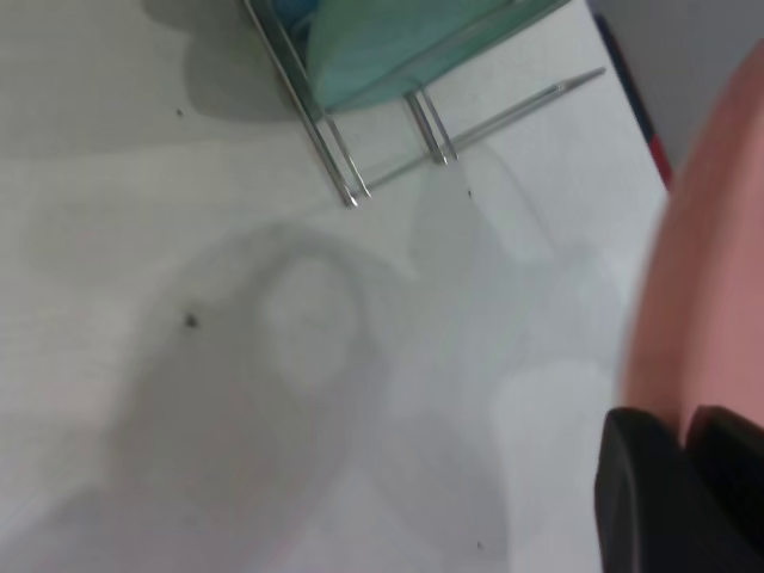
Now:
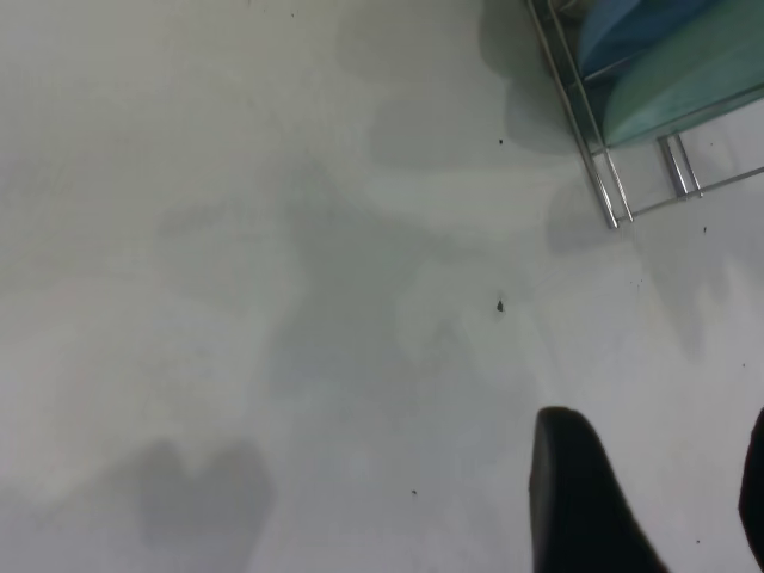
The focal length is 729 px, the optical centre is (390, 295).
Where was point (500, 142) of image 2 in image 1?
[179, 114]
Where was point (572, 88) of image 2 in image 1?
[279, 43]
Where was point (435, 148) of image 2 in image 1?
[72, 130]
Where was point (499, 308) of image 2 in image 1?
[189, 323]
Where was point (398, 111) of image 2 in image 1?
[5, 86]
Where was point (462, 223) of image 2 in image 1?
[124, 224]
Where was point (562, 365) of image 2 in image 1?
[289, 377]
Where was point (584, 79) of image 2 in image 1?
[290, 30]
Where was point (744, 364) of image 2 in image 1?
[523, 331]
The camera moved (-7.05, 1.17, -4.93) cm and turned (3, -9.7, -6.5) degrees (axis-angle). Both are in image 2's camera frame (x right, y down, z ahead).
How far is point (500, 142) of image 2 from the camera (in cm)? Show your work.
Match in image 1: (179, 114)
Lens distortion: small
With the camera's turn undone = (179, 114) rotated by (-3, 9.7, 6.5) degrees = (328, 144)
Disparity in x = 328 - 500 = -172 px
Pixels from centre = 328 - 390 = -62 px
Depth = (focal length * move right - pixels from centre * move ahead) / disparity = (729 * (-7.05) - (-62) * (-4.93)) / (-172) = (-5139.45 - 305.66) / (-172) = -5445.11 / (-172) = 31.7 cm
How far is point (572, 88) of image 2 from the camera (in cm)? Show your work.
Match in image 1: (279, 43)
Lens distortion: small
With the camera's turn undone = (279, 43) rotated by (-3, 9.7, 6.5) degrees = (430, 83)
Disparity in x = 430 - 572 = -142 px
Pixels from centre = 430 - 390 = 40 px
Depth = (focal length * move right - pixels from centre * move ahead) / disparity = (729 * (-7.05) - 40 * (-4.93)) / (-142) = (-5139.45 - (-197.2)) / (-142) = -4942.25 / (-142) = 34.8 cm
